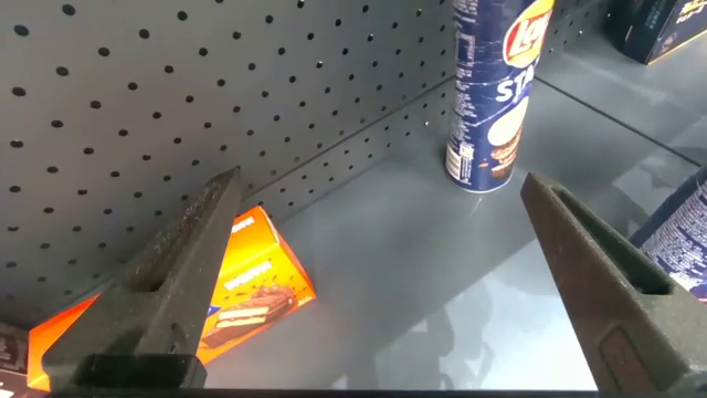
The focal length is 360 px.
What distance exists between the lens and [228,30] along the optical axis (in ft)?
0.775

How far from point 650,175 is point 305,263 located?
325mm

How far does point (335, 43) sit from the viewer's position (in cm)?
28.7

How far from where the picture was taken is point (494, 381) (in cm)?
25.9

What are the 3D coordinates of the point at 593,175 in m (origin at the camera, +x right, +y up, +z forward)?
(0.221, 0.028, 0.338)

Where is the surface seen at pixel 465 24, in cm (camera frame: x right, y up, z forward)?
(6.1, 10.1, 20.3)

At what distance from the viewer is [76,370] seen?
0.062 m

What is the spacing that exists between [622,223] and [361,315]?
0.764 feet

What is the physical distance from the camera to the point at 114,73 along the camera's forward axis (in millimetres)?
215

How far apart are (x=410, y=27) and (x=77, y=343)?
1.068 ft

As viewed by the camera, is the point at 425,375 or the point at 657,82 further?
the point at 657,82

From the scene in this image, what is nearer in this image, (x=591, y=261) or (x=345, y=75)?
(x=591, y=261)

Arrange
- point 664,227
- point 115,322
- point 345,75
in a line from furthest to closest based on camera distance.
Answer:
point 345,75 > point 664,227 > point 115,322

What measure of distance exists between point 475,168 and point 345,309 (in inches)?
6.24

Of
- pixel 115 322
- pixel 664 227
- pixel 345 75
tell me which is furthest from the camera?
pixel 345 75

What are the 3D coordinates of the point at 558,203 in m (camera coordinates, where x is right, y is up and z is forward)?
(0.056, 0.000, 0.101)

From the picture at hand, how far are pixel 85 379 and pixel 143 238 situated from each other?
0.265 m

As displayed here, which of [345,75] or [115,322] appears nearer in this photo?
[115,322]

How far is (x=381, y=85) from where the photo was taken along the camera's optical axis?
0.338m

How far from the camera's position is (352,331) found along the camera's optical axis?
293 mm

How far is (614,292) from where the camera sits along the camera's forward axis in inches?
3.11

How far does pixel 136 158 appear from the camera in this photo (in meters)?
0.253

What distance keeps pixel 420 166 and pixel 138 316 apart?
1.095ft
